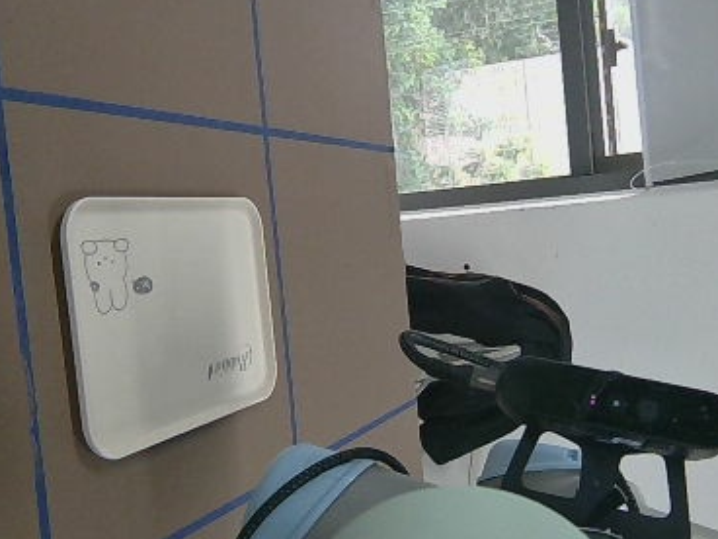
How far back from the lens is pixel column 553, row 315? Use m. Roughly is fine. 2.1 meters
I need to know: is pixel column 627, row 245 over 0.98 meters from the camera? yep
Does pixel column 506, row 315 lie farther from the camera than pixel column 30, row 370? yep
